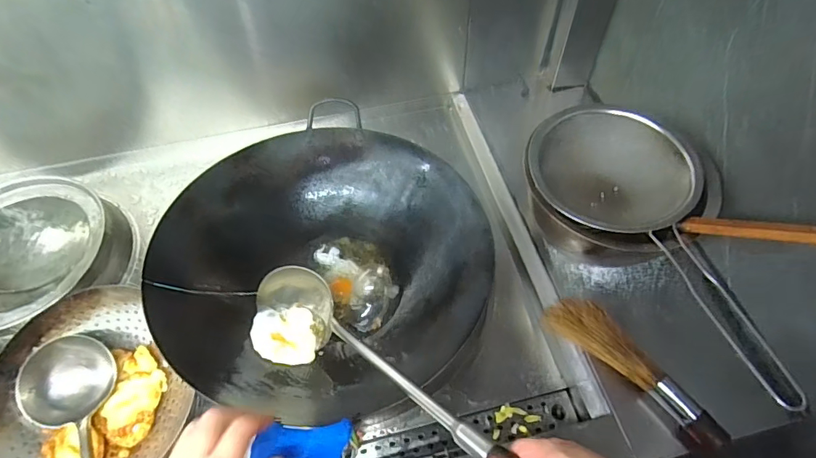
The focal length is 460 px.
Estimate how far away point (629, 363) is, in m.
0.648
